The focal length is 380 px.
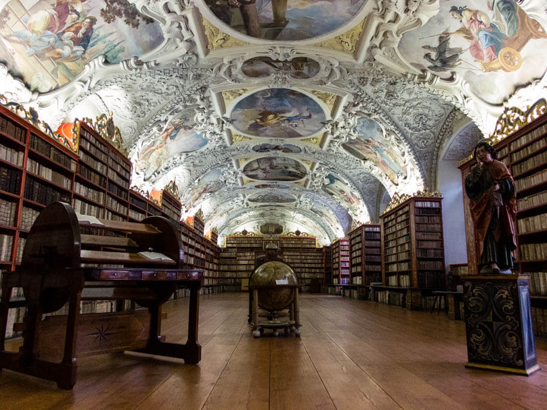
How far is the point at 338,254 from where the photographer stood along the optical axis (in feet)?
83.1

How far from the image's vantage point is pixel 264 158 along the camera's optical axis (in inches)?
721

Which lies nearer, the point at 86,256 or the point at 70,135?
the point at 86,256

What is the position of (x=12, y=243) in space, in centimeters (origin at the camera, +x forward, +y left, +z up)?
(602, 410, -60)

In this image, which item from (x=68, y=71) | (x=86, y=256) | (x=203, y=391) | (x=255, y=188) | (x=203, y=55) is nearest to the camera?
(x=203, y=391)

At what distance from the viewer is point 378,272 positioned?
59.7 ft

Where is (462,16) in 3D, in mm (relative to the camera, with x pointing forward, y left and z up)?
(7547, -3731, 3726)

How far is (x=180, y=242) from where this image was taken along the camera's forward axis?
422 centimetres

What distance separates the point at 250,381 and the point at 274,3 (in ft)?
24.4

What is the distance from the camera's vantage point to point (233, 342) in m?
5.21

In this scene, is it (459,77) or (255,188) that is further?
(255,188)

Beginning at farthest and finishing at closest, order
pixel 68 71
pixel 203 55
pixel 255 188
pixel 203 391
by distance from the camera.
pixel 255 188 > pixel 203 55 > pixel 68 71 > pixel 203 391

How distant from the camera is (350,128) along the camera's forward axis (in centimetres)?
1323

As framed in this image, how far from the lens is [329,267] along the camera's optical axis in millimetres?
30031

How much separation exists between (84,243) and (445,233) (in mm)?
11069

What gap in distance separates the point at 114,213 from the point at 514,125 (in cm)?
941

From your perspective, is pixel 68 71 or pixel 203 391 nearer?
pixel 203 391

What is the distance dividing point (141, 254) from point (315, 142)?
1237cm

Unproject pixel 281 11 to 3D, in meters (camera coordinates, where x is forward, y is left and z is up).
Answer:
(8.22, -0.17, 4.17)

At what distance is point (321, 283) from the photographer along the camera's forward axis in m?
29.7

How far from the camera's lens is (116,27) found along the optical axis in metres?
7.81

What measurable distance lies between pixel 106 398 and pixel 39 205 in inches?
198

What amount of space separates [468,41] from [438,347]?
6325mm
